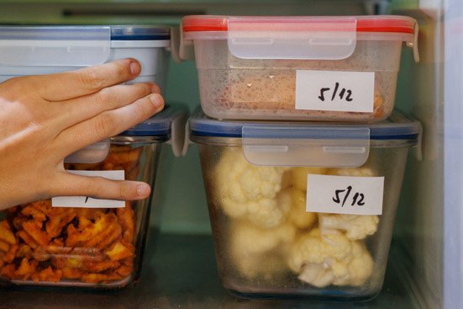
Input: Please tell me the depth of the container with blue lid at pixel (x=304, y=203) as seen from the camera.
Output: Approx. 107.0 centimeters.
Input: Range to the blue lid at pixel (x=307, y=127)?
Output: Approx. 105.0 centimeters.
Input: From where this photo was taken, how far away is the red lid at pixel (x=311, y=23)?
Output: Approx. 104.5 centimeters.
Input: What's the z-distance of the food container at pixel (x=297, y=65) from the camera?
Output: Approx. 105.1 centimeters.
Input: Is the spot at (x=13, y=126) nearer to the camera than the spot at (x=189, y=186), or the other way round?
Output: The spot at (x=13, y=126).
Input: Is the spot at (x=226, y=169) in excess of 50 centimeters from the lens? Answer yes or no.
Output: Yes.
